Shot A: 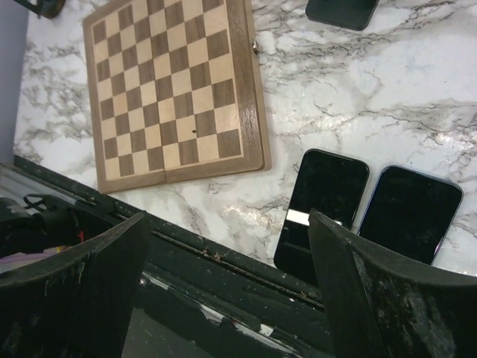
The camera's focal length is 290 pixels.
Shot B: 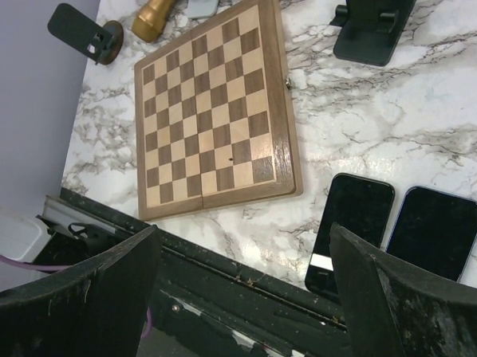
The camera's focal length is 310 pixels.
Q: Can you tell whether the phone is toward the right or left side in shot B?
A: right
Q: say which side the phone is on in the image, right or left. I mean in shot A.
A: right
